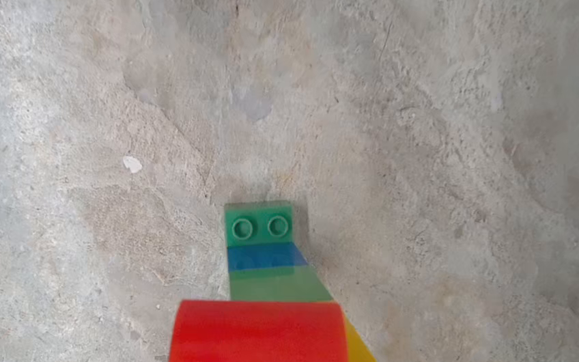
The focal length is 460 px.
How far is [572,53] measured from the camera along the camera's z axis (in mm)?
242

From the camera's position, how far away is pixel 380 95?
232 millimetres

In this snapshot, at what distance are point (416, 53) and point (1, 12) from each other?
19.3cm

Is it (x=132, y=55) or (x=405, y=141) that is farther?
(x=405, y=141)

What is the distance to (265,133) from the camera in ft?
0.742

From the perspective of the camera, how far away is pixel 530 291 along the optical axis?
0.253 m

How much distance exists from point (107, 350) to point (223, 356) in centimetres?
18.1

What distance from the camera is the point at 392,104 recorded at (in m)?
0.233

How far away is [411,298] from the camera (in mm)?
245

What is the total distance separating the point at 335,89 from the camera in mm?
228

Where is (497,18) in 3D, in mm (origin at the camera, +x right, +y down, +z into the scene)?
(99, -71, 235)

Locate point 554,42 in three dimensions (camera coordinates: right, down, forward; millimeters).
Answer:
(128, -61, 240)

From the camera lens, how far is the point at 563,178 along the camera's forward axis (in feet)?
0.816

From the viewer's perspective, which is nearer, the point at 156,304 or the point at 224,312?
the point at 224,312

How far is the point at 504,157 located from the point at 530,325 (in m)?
0.088

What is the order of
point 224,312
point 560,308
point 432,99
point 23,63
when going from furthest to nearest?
1. point 560,308
2. point 432,99
3. point 23,63
4. point 224,312

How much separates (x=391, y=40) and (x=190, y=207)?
0.403 ft

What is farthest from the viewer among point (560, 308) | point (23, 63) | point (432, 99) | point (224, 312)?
point (560, 308)

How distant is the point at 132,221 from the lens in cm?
22.2

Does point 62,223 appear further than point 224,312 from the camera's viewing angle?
Yes

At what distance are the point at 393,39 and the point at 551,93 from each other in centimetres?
8.4

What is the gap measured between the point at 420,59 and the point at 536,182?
86 mm

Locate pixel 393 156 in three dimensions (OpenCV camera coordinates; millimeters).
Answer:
(51, -10, 236)
